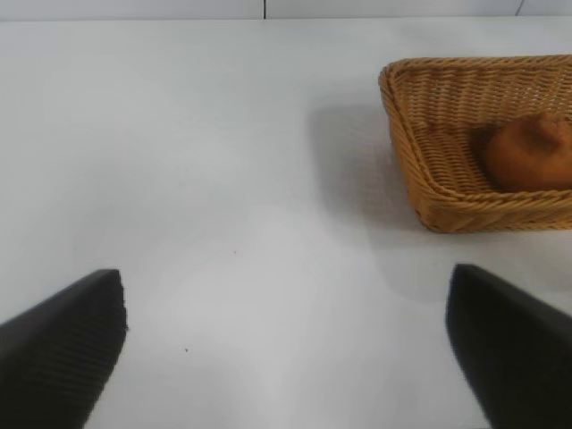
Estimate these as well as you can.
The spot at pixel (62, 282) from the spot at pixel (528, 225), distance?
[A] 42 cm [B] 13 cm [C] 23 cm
A
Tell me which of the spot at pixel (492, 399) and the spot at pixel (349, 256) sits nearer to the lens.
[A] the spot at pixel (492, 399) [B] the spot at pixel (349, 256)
A
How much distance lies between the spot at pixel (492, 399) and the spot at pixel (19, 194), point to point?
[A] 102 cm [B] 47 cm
B
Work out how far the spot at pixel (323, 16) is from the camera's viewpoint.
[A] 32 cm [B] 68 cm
B
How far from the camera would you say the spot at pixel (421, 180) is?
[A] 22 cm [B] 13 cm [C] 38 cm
C
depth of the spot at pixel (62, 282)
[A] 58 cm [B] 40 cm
B
